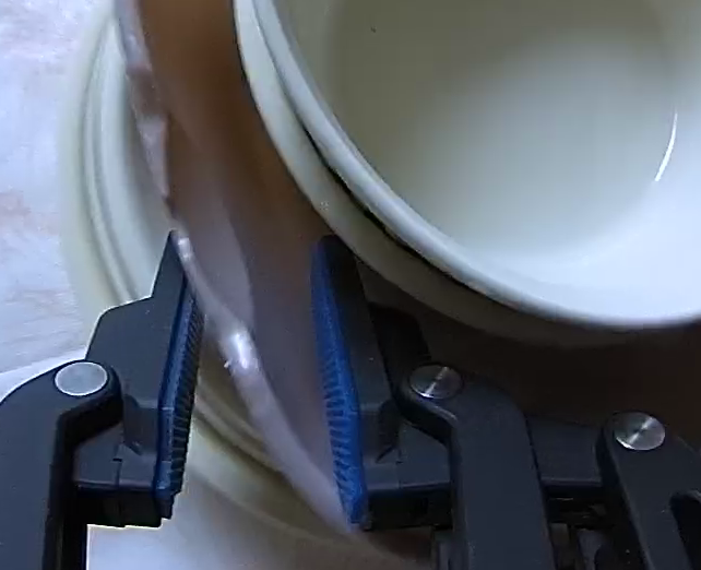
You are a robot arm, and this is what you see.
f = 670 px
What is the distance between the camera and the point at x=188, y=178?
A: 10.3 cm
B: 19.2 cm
A
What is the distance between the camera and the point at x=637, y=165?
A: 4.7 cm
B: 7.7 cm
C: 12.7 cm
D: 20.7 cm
C
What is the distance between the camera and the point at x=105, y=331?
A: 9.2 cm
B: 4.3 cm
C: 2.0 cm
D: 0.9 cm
A
